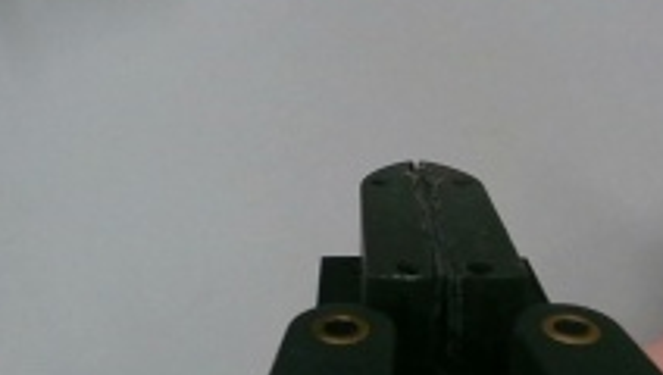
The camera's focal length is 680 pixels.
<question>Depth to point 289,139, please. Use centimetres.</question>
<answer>20.9 centimetres</answer>
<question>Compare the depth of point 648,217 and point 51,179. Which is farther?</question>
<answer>point 51,179</answer>
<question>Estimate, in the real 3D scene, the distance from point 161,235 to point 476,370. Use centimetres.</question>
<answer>13.8 centimetres</answer>
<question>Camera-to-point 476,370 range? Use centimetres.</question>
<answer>7.9 centimetres</answer>
